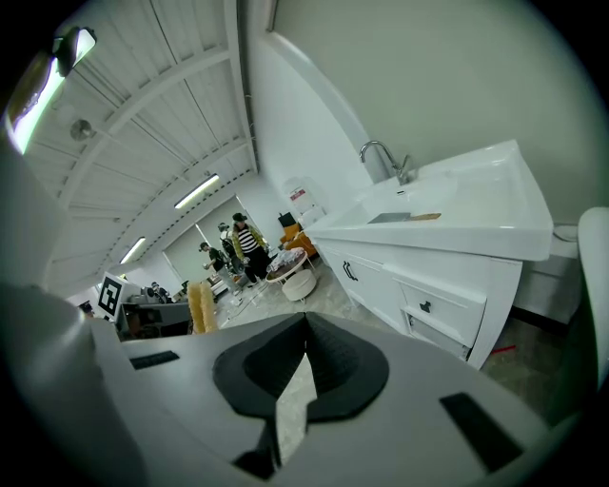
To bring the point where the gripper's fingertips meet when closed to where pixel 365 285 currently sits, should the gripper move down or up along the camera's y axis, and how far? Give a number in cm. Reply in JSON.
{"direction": "down", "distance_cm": 16.8}

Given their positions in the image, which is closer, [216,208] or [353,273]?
[353,273]

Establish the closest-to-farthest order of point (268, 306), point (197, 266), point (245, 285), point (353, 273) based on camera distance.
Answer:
point (353, 273) → point (268, 306) → point (245, 285) → point (197, 266)

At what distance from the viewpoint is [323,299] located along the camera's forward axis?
5.027 ft

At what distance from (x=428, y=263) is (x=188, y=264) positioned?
19.365 ft

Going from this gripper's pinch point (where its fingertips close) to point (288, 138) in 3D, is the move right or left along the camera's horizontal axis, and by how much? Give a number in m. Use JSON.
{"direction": "left", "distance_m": 0.188}

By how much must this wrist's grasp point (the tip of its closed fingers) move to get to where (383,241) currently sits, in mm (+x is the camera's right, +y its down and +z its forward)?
(207, -55, 241)

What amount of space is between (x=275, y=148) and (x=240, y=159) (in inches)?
76.86

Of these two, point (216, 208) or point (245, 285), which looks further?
point (216, 208)

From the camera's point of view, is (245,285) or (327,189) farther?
(245,285)

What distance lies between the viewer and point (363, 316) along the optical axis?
1033mm

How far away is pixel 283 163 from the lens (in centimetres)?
211.9

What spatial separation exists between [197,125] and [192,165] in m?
1.08

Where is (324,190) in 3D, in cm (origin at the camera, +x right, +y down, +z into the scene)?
(21.2, -56.3, 152.1)

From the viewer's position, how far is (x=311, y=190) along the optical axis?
182.8 centimetres

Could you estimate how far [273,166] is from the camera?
107.26 inches

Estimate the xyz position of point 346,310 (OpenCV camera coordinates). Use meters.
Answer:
(0.368, 0.612, 1.192)

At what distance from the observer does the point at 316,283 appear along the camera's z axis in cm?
189.1

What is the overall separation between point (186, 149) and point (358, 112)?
278.7cm

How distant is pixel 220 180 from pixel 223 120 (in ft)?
7.27

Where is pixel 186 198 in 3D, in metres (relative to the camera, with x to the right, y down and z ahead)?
(-2.632, -0.973, 2.601)

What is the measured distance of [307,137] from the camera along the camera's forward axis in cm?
115.3

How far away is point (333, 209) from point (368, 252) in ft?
3.99

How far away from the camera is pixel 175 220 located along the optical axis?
384.3 centimetres

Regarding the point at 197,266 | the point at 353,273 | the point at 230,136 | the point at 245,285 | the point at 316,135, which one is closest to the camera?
the point at 353,273

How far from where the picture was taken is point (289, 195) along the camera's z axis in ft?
5.92

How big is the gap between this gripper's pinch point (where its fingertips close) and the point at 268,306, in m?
2.22
